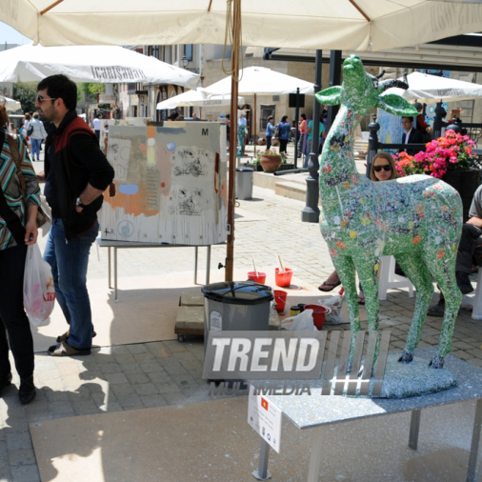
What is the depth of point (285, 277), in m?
6.289
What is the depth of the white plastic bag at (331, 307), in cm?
529.7
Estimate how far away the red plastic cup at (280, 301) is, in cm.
546.1
